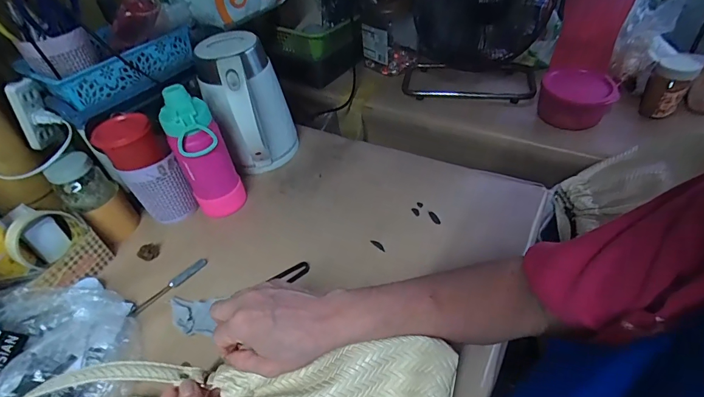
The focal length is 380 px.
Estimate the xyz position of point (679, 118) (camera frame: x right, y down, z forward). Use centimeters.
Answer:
(64.4, -15.7, 75.1)

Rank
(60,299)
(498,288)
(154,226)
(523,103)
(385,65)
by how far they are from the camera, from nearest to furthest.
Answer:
(498,288)
(60,299)
(154,226)
(523,103)
(385,65)

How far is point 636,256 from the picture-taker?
26.7cm

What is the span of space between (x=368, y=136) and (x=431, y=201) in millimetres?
362

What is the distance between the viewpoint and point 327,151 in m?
0.723

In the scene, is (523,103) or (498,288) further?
(523,103)

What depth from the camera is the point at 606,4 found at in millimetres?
739

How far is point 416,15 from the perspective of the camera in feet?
2.704

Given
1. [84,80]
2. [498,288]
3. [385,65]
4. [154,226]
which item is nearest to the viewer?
[498,288]

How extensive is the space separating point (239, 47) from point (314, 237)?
0.329 metres

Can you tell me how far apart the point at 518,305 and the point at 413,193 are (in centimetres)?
28.1

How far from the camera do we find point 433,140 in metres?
0.845

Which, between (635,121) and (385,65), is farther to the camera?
(385,65)

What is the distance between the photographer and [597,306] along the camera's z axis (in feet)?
0.955

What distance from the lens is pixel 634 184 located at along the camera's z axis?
598 mm

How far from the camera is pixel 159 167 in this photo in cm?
57.1

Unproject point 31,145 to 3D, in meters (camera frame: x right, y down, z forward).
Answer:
(-0.481, -0.079, 0.575)

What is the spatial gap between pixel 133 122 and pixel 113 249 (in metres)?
0.204

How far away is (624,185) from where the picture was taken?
1.971 feet

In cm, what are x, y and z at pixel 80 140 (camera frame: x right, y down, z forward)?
(-39.7, -8.5, 56.0)

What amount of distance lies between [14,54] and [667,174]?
990mm

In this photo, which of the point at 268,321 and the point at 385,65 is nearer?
the point at 268,321

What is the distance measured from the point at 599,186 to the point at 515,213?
0.151 metres
